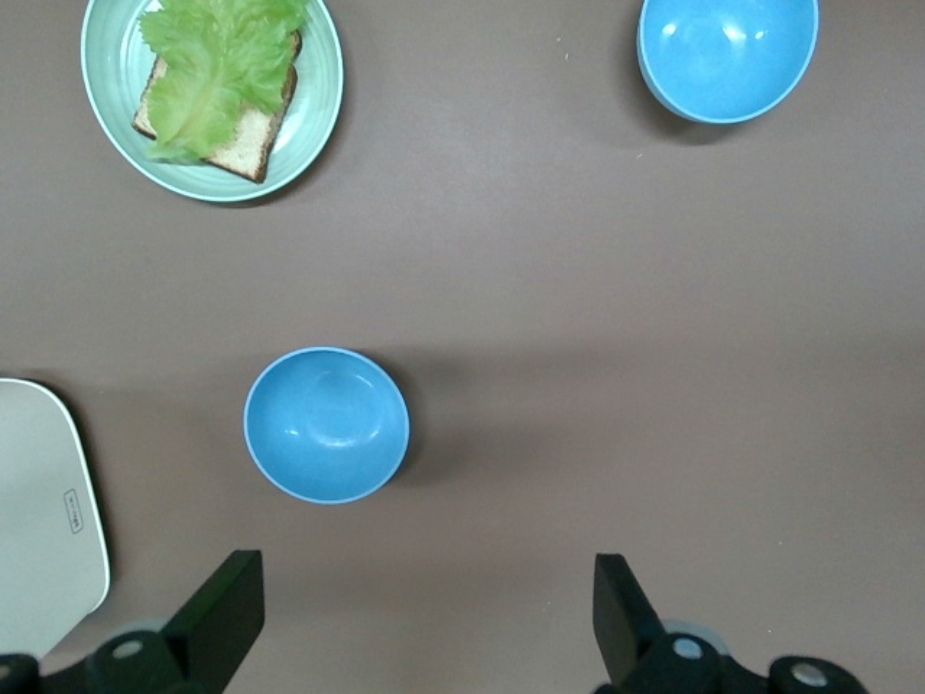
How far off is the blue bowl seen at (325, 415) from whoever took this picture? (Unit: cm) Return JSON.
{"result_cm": 49.8}
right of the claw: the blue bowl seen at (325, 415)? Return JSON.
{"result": false}
